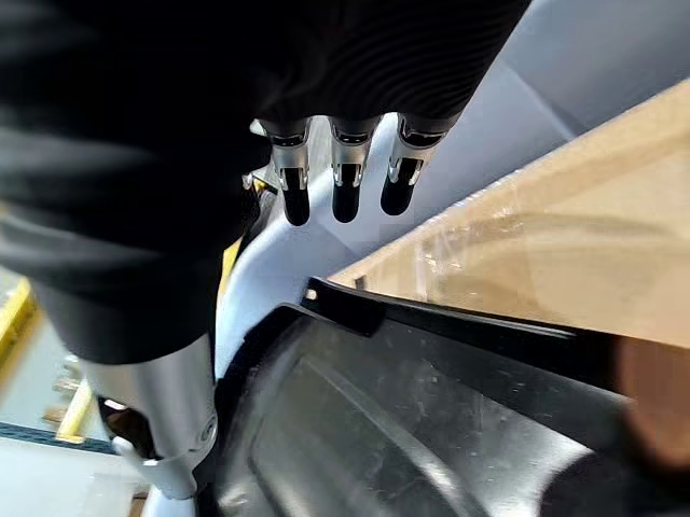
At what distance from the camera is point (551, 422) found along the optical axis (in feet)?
0.347

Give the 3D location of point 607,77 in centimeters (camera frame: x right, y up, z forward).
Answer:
(10.8, 7.7, 13.1)

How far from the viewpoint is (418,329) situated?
5.83 inches

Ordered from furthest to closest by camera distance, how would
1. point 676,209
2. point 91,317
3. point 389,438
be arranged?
1. point 389,438
2. point 676,209
3. point 91,317

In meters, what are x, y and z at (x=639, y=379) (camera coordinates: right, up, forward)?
(0.079, -0.027, 0.086)

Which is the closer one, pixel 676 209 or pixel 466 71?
pixel 466 71

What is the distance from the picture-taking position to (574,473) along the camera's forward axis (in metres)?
0.097

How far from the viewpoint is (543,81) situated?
139mm

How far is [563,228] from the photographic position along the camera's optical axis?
5.42 inches

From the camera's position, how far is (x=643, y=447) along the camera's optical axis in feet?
0.325

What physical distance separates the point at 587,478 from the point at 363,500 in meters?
0.076

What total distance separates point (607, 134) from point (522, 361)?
10.1 cm

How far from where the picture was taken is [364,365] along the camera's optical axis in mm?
169

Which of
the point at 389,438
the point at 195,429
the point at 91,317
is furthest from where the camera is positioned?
the point at 389,438

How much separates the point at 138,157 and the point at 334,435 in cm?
15.9

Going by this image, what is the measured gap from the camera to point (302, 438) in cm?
18.0

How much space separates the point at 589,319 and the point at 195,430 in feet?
0.424

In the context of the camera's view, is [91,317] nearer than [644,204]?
Yes

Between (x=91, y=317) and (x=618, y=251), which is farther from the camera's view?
(x=618, y=251)

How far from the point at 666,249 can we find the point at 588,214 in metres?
0.029

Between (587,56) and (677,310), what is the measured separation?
97 millimetres

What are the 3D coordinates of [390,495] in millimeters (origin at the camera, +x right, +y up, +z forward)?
(22, -78, 121)

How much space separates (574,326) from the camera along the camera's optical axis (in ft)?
0.382
